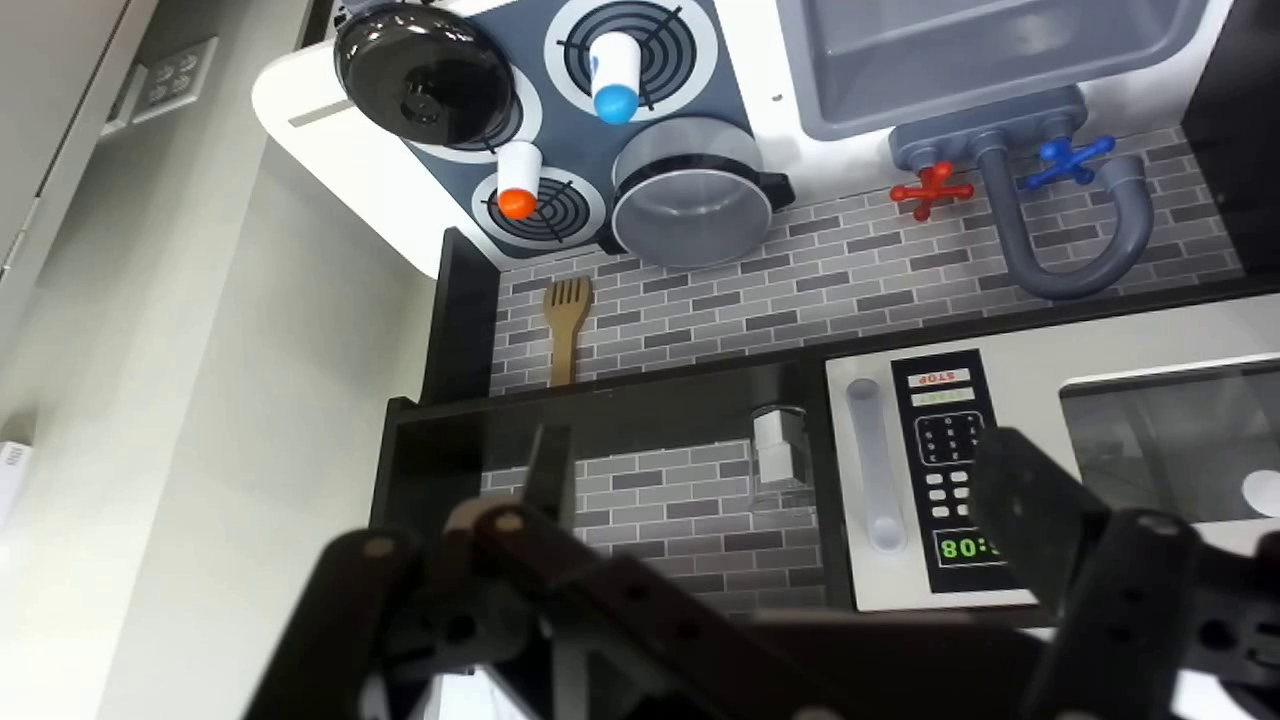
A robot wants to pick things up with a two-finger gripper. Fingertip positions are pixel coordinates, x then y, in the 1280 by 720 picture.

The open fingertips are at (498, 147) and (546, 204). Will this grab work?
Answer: Yes

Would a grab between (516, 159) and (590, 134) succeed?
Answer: No

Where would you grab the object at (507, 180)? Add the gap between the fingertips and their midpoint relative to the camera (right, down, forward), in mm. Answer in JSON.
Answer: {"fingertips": [[485, 173], [551, 183]], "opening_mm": 52, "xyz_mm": [-96, -147, 581]}

